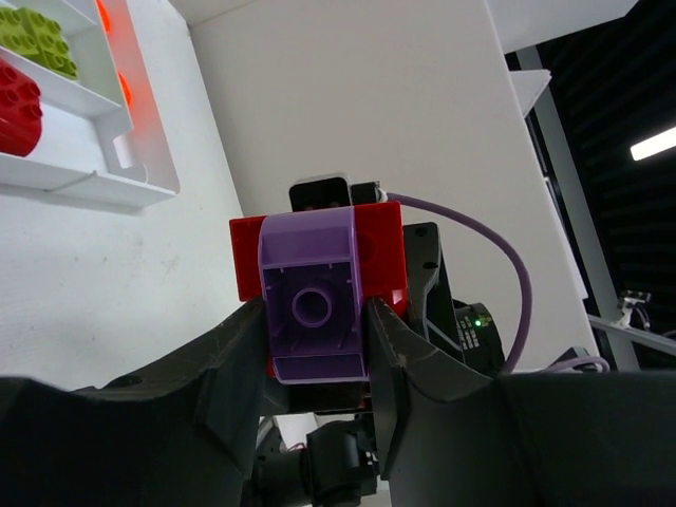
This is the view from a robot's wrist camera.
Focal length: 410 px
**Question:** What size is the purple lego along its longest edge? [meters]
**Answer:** 0.060

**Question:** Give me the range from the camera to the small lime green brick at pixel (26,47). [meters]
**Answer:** 0.298

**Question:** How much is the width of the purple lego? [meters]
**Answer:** 0.032

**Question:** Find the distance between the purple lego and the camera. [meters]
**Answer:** 0.139

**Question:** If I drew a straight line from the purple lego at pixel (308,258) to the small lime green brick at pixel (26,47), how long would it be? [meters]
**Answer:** 0.311

